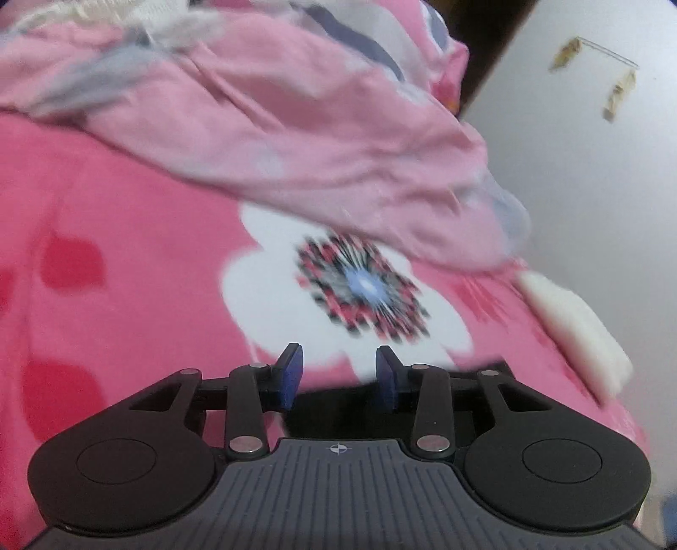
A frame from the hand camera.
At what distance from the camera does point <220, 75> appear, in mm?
294 millimeters.
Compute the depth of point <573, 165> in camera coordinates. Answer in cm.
116.4 centimeters.
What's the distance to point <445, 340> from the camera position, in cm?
28.0 centimeters.
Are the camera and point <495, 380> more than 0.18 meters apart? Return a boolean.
False
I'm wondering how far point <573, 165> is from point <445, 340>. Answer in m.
1.499 meters.
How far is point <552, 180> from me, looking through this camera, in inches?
49.8 inches.
